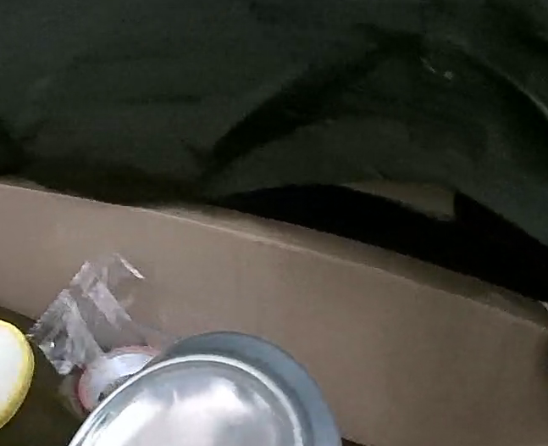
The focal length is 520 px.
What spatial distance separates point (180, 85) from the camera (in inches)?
7.09

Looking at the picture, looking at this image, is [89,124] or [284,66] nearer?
[284,66]

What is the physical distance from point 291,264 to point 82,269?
116 millimetres

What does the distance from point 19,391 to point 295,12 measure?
22.0 centimetres

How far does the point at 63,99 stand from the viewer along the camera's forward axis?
200mm

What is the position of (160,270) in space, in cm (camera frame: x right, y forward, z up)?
(-5.3, 24.0, -2.2)

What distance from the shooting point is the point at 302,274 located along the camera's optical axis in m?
0.20

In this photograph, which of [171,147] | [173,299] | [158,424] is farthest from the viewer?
[173,299]

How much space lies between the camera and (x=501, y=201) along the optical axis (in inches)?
5.00

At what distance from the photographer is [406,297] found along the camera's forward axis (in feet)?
0.61

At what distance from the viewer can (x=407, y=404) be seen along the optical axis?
0.20 meters

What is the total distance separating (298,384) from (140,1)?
0.14 metres

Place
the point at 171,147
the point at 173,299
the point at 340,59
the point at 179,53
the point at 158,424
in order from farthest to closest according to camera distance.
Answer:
the point at 173,299 → the point at 171,147 → the point at 179,53 → the point at 340,59 → the point at 158,424

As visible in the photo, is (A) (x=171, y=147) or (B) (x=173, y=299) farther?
(B) (x=173, y=299)

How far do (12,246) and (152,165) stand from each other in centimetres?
14.2

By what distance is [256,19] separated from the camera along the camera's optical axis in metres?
0.16

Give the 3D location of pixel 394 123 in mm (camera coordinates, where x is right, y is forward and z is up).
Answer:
(36, 152, 31)

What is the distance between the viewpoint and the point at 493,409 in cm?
18.5

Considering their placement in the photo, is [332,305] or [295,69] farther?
[332,305]

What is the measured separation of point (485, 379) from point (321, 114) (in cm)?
11.3

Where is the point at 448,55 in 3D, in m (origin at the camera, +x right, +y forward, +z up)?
(0.049, 0.135, 0.048)

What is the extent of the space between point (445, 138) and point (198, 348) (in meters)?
0.09

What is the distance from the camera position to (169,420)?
3.28 inches
